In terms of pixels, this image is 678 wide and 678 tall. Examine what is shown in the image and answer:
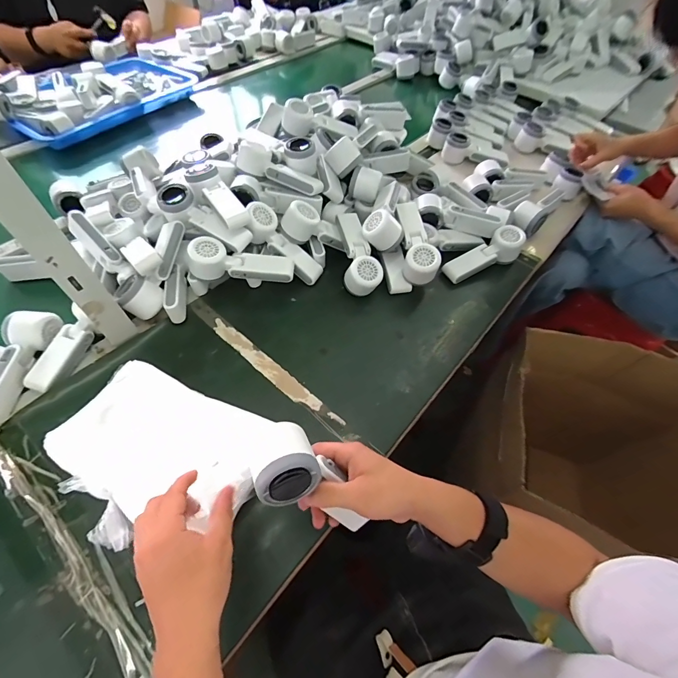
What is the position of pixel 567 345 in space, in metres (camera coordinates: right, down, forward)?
(0.539, 0.016, 0.831)

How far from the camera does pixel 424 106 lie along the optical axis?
1232 mm

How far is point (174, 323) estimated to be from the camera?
1.867ft

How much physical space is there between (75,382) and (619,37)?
175.5cm

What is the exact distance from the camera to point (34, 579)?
1.278 feet

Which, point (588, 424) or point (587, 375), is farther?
point (588, 424)

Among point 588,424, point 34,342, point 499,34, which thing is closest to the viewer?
point 34,342

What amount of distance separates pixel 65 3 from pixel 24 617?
6.075ft

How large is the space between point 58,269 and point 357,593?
66.6 centimetres

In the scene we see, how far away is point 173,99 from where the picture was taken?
39.97 inches

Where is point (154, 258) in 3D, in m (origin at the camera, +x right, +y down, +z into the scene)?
(-0.279, -0.121, 0.531)

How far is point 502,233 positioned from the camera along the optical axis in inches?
26.21

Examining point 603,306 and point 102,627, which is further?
point 603,306

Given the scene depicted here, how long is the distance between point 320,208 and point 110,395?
1.489ft

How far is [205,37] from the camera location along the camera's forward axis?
120.8 cm

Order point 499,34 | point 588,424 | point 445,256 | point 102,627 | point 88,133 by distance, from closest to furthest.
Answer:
1. point 102,627
2. point 445,256
3. point 88,133
4. point 588,424
5. point 499,34

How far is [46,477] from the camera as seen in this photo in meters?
0.438

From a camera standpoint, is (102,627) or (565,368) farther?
(565,368)

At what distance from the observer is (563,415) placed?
3.410ft

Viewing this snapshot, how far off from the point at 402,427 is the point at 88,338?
1.603 feet

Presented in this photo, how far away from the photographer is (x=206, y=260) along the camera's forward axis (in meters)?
0.545

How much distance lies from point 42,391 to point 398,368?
515 mm

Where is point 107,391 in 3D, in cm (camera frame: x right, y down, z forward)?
(-29.0, 6.5, 44.1)
